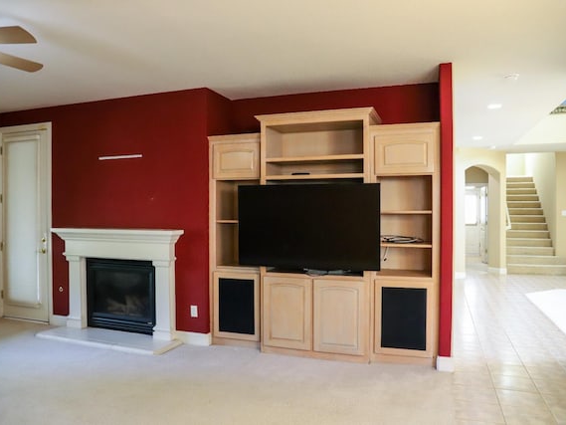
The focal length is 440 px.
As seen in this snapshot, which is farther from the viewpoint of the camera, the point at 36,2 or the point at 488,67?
the point at 488,67

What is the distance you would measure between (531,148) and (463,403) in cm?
696

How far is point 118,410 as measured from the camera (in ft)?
9.83

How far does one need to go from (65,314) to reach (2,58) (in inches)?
134

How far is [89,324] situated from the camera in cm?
495

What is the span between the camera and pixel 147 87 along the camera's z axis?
443 cm

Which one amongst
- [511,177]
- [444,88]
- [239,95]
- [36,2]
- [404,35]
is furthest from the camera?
[511,177]

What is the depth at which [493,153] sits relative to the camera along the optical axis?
8998 millimetres

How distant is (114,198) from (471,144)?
21.4 feet

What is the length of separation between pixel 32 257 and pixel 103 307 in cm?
130

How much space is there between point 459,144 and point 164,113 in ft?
19.5

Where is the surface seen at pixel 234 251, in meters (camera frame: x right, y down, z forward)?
(-0.55, 0.43, 4.87)

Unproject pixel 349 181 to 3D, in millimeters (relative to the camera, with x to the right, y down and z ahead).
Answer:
(671, -311, 4420)

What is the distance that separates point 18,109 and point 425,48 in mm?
4810

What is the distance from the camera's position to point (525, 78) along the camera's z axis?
4.13m

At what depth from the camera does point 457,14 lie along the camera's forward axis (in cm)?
279

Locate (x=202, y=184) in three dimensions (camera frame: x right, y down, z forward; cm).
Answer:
(-83, -29, 447)

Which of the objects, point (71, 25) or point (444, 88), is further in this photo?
point (444, 88)

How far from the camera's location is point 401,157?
12.9 ft

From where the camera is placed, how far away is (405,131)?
3902 mm

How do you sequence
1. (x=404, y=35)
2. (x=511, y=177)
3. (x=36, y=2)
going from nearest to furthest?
(x=36, y=2) → (x=404, y=35) → (x=511, y=177)

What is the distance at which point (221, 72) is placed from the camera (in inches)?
156

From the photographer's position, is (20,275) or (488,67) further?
(20,275)
